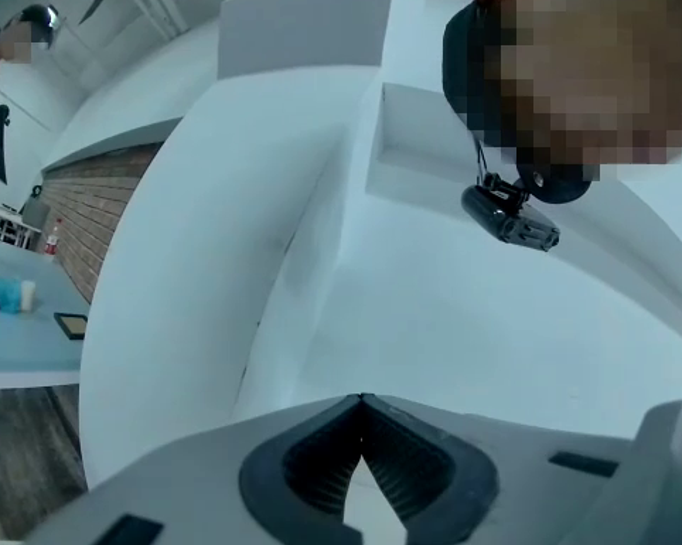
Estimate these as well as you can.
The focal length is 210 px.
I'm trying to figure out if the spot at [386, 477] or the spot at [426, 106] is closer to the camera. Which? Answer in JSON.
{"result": "spot at [386, 477]"}
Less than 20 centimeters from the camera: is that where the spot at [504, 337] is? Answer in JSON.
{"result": false}
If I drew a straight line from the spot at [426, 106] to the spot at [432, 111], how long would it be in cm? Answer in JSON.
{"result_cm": 1.3}
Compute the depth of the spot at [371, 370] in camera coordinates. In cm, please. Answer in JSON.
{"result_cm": 35.1}
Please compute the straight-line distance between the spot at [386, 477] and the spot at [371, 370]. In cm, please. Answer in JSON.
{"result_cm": 29.1}
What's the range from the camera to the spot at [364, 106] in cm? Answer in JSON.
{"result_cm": 28.4}
